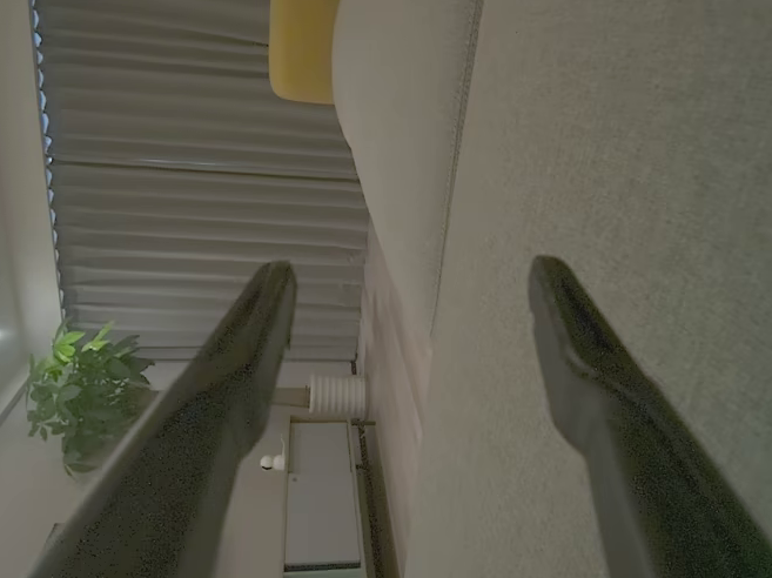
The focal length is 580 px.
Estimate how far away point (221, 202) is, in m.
3.821
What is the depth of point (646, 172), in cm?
18.0
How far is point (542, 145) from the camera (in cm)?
25.1
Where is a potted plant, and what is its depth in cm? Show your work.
Location: (86, 389)
Edges: (51, 437), (122, 337)
Apparent span = sqrt((122 - 51)**2 + (437 - 337)**2) = 123 px
Actual span ~ 66.1 cm
Depth = focal length * actual span / apparent span = 580 * 66.1 / 123 = 311.7 cm
